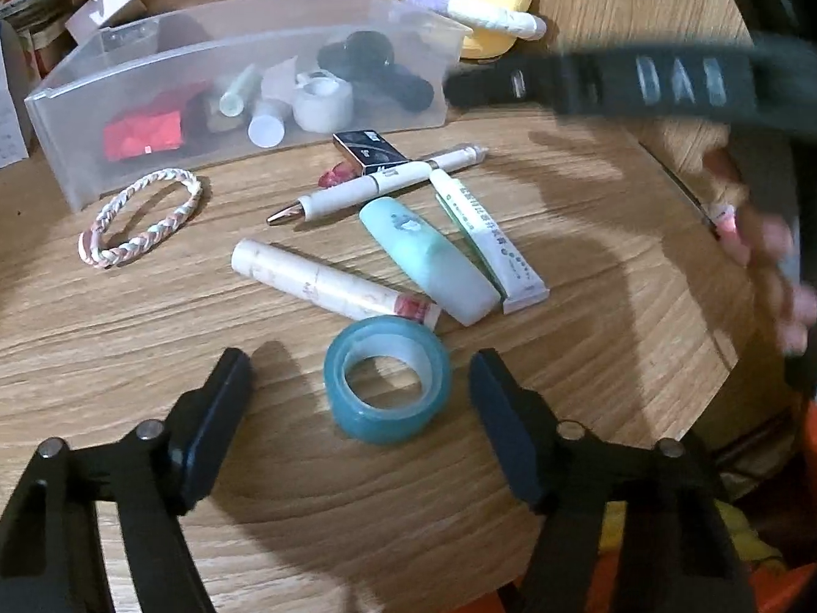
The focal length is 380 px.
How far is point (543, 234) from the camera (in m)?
0.178
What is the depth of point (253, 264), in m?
0.140
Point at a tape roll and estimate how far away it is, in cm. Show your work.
Location: (384, 336)
Endpoints: (327, 392), (449, 365)
Apparent size = sqrt((449 - 327)^2 + (392 - 365)^2) = 125 px
Actual size: about 3.7 cm
Distance from the camera = focal length * actual size / apparent size = 380 * 3.7 / 125 = 11.2 cm
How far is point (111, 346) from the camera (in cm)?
12.3
